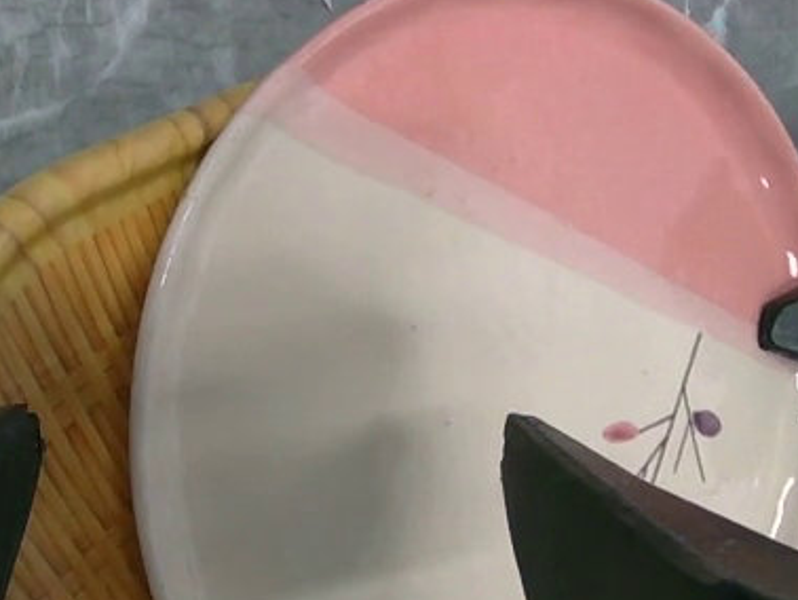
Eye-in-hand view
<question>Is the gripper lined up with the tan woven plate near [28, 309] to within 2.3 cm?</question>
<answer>no</answer>
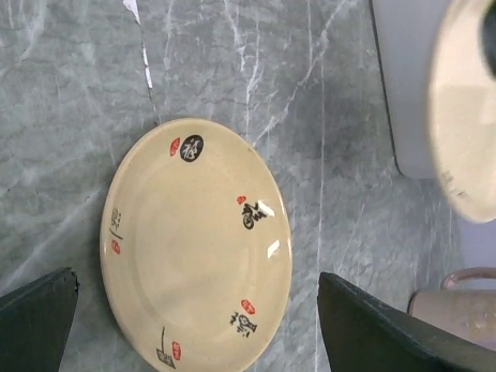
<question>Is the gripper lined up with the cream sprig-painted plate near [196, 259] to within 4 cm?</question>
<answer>no</answer>
